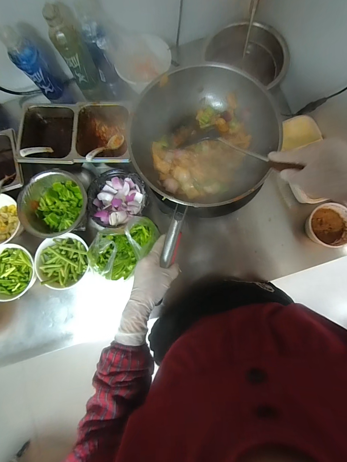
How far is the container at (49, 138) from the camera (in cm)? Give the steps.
Opposite edges: (45, 104), (45, 164)
Physical size ≈ 17.4 cm
Apparent size = 164 − 104 = 60 px
Focal length ≈ 220 px
Distance = focal length × physical size / apparent size = 220 × 17.4 / 60 = 63.8 cm
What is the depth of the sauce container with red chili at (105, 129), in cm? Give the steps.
Opposite edges: (100, 103), (100, 162)
Physical size ≈ 17.2 cm
Apparent size = 162 − 103 = 59 px
Distance = focal length × physical size / apparent size = 220 × 17.2 / 59 = 64.1 cm
